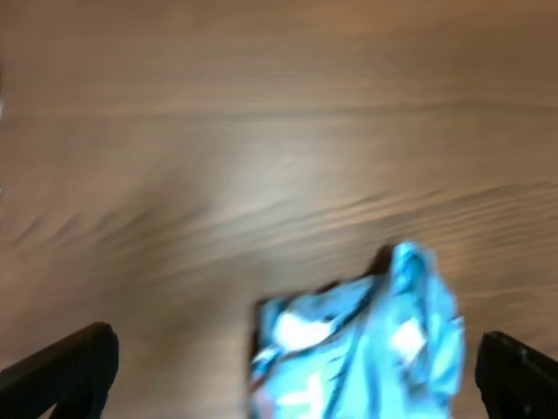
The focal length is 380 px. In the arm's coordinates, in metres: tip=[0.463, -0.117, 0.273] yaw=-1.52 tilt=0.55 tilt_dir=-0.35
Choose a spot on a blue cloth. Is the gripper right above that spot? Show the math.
Blue cloth: pixel (359, 359)
Where the gripper would land: (231, 256)
Gap right in the image ~ 0.100 m
Gap up in the image ~ -0.078 m
Image right, in the arm's axes = (cos(yaw), sin(yaw)) = (cos(-1.52), sin(-1.52)) = (0.051, -0.999)
Image up, in the arm's axes = (-sin(yaw), cos(yaw)) = (0.999, 0.051)
Move = gap right * image right + gap up * image up = 0.100 * (0.051, -0.999) + (-0.078) * (0.999, 0.051) = (-0.073, -0.104) m
Goal = tip + move = (0.463, -0.117) + (-0.073, -0.104) = (0.390, -0.221) m
Distance to move = sqrt((-0.073)**2 + (-0.104)**2) = 0.127 m
Lined up (within 0.02 m)? 0.127 >= 0.02, so no
